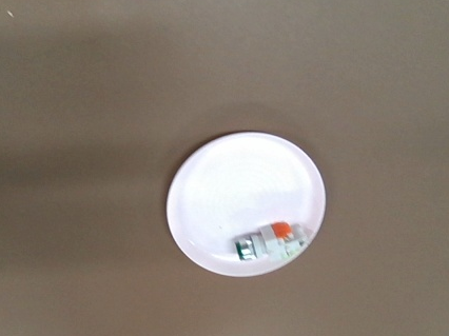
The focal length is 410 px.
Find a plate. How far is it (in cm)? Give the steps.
Pixel: (248, 181)
Edges: (167, 204), (325, 204)
Size in pixels = 325 − 167 = 158 px
True size ≈ 18.8 cm
Depth = focal length × true size ÷ size in pixels = 410 × 18.8 ÷ 158 = 48.8 cm
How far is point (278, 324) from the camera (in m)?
0.57
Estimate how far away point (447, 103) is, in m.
0.45
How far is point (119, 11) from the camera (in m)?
0.40
